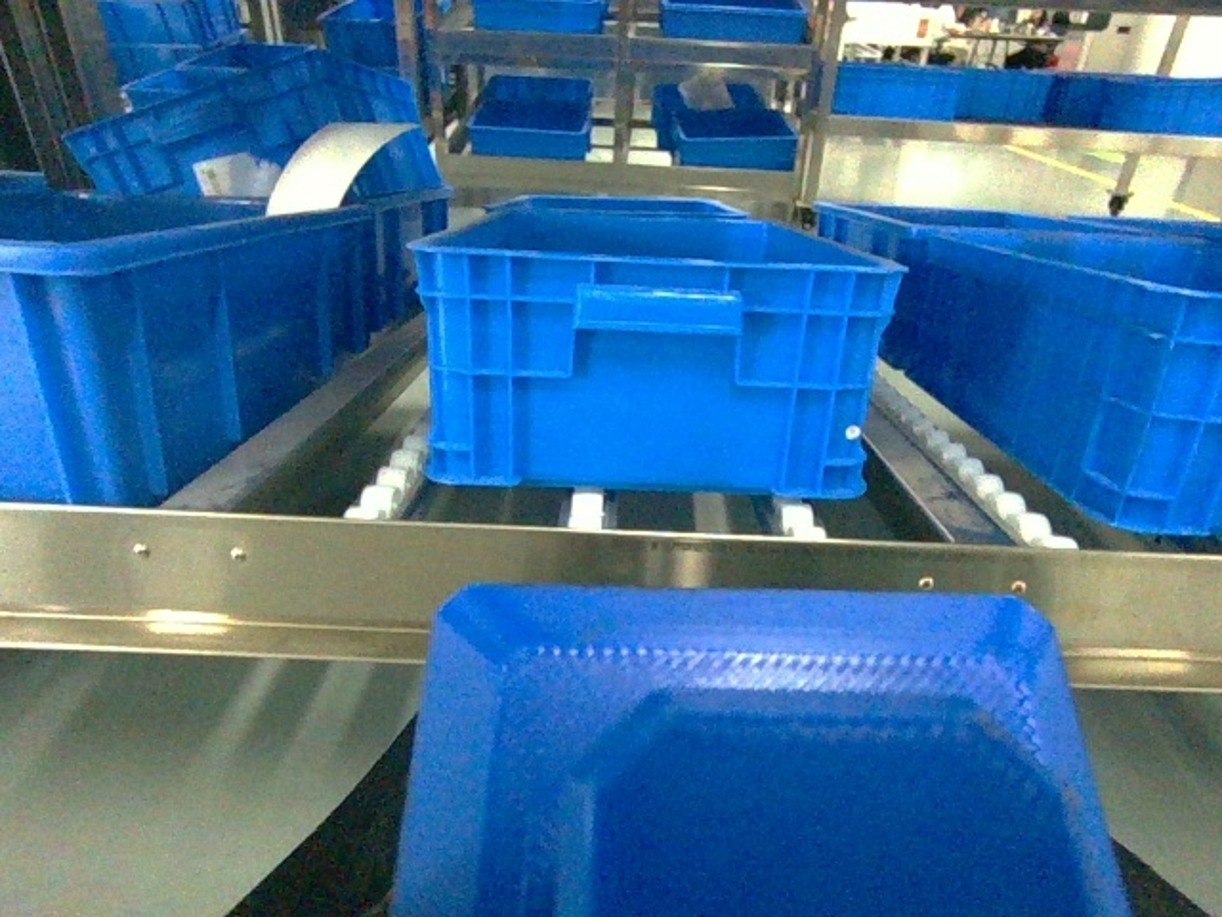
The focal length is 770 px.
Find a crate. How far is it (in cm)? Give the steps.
Position in the image: (650, 352)
Endpoints: (428, 337), (877, 355)
Size in the image = sqrt((877 - 428)^2 + (355 - 337)^2) = 449 px
Actual size: about 28.9 cm
Depth = focal length * actual size / size in the image = 770 * 28.9 / 449 = 49.6 cm
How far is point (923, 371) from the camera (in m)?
0.832
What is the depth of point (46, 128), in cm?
105.2
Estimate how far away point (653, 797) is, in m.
0.063
